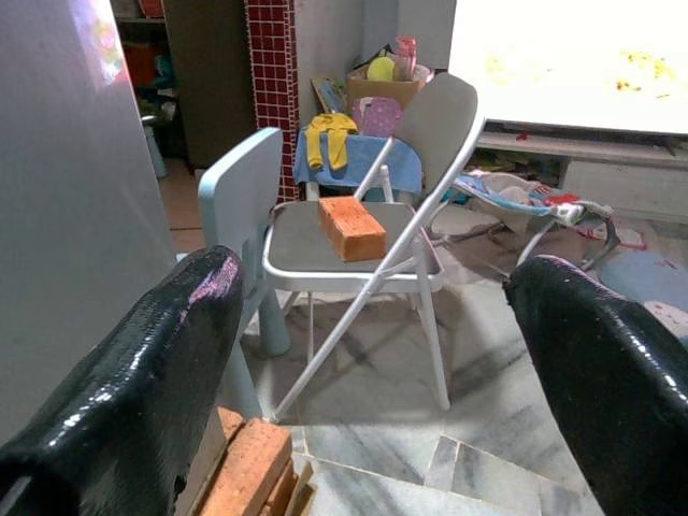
Question: Does the spot at (607, 496) or the orange brick-like block at (352, 226) sit farther from the camera?
Answer: From the camera's viewpoint, the farther of the spot at (607, 496) and the orange brick-like block at (352, 226) is the orange brick-like block at (352, 226).

Question: Give the depth of the spot at (349, 319) relative to the camera.
Answer: Measured from the camera, the spot at (349, 319) is 857mm away.

Question: Let me know the depth of the spot at (520, 313).
Answer: The distance from the camera to the spot at (520, 313) is 98mm.

Question: Tell me which of the spot at (302, 266) and the spot at (195, 492) sits nearer to the lens.
Answer: The spot at (302, 266) and the spot at (195, 492) differ in depth, and the closer of them is the spot at (195, 492).

Question: Camera distance of the spot at (512, 390)?
Answer: By my estimate, the spot at (512, 390) is 1072mm from the camera.

Question: Could you estimate how far the spot at (552, 211) is from the camera?
Answer: The distance between the lens and the spot at (552, 211) is 1311mm.

